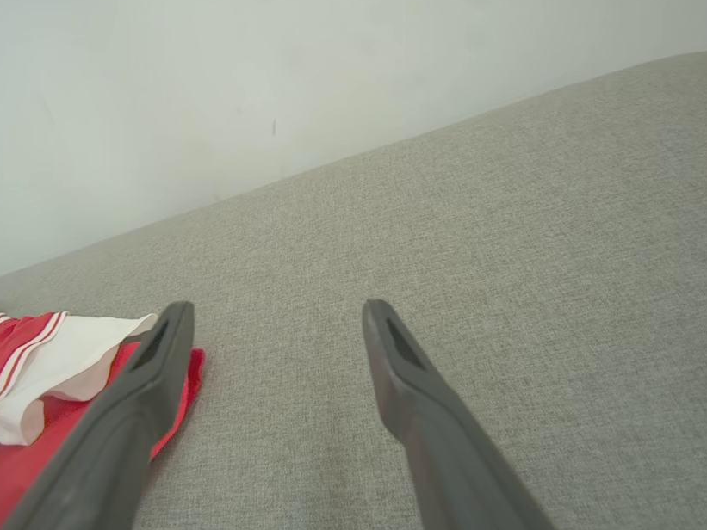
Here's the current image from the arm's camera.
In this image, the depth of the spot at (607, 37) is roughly 483 mm.
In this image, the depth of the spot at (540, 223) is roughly 256 mm.
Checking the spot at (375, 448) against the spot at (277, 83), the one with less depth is the spot at (375, 448).
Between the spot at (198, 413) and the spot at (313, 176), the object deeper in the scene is the spot at (313, 176).
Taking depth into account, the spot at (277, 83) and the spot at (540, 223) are 351 mm apart.
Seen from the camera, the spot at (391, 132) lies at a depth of 535 mm.
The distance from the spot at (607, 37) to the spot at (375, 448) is 511 mm.
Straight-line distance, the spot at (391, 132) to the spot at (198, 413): 422 mm.
